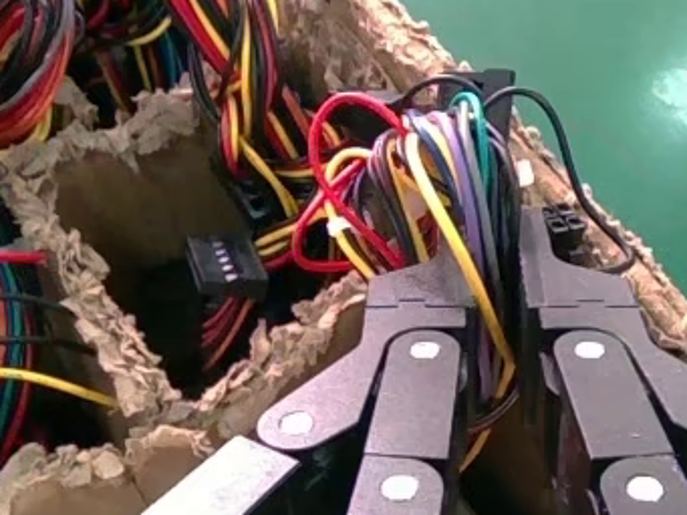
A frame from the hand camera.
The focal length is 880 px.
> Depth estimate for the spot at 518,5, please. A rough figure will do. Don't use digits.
One hundred fifty-seven centimetres
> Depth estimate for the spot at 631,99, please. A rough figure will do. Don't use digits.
One hundred forty-four centimetres
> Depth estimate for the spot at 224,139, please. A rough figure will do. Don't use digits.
Twenty-one centimetres
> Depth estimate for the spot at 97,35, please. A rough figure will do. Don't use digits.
Twenty-three centimetres
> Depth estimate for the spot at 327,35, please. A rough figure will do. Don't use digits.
Twenty-two centimetres
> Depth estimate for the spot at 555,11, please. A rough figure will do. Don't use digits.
One hundred fifty-six centimetres
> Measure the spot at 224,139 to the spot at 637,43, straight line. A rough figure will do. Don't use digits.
One hundred forty-five centimetres
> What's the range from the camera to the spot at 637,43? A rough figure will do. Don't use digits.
One hundred fifty-one centimetres
